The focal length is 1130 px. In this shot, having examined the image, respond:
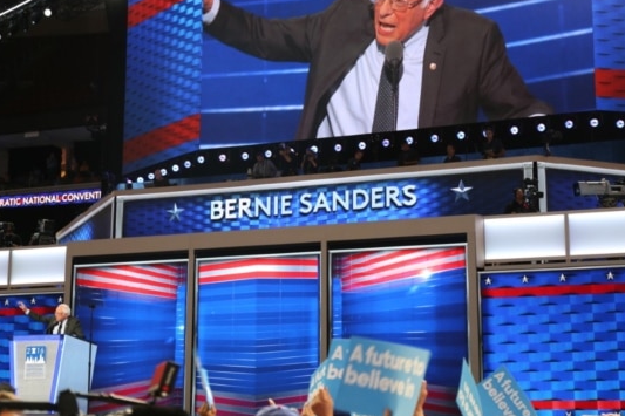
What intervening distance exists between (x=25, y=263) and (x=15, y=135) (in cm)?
1408

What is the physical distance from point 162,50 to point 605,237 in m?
9.12

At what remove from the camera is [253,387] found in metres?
10.4

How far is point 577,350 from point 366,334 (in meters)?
1.86

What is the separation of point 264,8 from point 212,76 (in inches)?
48.9

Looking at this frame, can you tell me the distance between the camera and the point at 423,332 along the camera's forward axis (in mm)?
9950

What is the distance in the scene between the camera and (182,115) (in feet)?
53.8

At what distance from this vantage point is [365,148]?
15.0 metres

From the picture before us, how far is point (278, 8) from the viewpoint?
16.3m

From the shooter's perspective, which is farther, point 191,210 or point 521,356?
point 191,210

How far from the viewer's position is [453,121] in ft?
48.4

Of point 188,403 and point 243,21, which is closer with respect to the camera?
point 188,403

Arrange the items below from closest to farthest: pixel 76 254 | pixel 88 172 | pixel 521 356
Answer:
pixel 521 356
pixel 76 254
pixel 88 172

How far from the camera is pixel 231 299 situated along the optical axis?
34.8 ft

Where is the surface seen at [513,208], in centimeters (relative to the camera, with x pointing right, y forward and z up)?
(178, 1008, 0)

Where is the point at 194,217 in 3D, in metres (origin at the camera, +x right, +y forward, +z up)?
(-1.19, 11.37, -0.09)

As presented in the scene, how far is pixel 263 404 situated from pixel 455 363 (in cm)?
181

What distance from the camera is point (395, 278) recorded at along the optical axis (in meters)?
10.2

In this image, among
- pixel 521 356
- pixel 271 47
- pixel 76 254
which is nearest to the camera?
pixel 521 356

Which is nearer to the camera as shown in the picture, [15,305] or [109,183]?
[15,305]

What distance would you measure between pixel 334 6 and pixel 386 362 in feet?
41.8

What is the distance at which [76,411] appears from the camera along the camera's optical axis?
94.2 inches

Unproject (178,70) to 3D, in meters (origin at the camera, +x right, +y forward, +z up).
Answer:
(-1.96, 16.61, 2.01)
